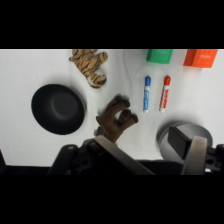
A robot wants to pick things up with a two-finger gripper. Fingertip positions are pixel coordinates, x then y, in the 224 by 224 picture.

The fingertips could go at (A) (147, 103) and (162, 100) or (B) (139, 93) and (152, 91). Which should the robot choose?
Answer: B

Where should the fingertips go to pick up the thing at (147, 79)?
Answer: [[137, 95], [155, 92]]

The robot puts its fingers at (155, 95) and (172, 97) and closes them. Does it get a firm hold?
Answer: Yes

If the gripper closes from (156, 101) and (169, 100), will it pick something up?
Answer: Yes

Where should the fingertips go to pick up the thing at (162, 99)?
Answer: [[158, 94], [169, 95]]

